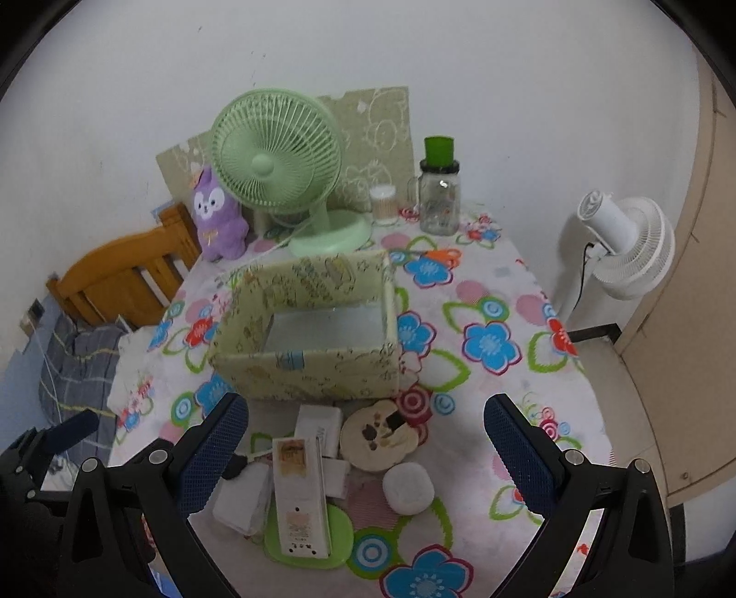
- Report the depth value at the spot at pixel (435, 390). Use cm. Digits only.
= 31.4
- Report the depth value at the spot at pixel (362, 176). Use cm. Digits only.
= 57.5
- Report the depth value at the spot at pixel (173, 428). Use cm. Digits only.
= 31.4
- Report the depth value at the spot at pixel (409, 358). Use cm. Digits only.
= 35.0
